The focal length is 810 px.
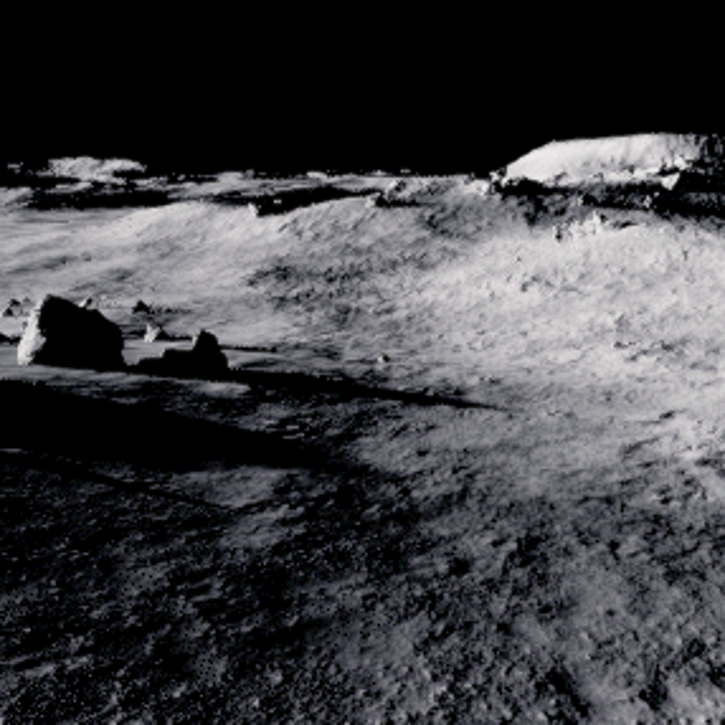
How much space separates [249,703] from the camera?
778 cm

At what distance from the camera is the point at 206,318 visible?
67.5m

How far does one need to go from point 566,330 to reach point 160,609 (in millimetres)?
45987

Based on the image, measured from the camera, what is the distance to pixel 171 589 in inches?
402

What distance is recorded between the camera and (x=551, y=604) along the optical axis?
1119 centimetres

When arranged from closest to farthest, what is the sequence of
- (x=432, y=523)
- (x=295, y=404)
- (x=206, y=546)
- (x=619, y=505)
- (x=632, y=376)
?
(x=206, y=546) → (x=432, y=523) → (x=619, y=505) → (x=295, y=404) → (x=632, y=376)

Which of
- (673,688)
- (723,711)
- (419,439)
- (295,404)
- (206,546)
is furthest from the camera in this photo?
(295,404)

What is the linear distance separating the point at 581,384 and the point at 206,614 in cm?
2457

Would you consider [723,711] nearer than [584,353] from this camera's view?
Yes

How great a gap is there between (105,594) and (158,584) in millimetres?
727

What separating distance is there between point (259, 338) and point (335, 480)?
132ft

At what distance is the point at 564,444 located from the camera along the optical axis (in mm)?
21579

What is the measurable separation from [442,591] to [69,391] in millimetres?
14703

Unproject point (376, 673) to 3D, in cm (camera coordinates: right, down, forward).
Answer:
(17, 336, 873)

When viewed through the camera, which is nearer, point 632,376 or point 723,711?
point 723,711

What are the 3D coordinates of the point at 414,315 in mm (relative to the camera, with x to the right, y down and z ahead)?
(4315, -3714, 65162)

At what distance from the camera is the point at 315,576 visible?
11.3 metres

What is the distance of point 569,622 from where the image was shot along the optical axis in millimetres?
10654

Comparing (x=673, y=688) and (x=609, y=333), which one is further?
(x=609, y=333)

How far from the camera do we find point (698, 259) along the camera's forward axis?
6723 cm

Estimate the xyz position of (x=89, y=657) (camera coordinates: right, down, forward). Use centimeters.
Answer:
(-271, 296, 822)

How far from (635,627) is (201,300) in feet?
232

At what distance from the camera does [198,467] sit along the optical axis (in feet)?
53.4
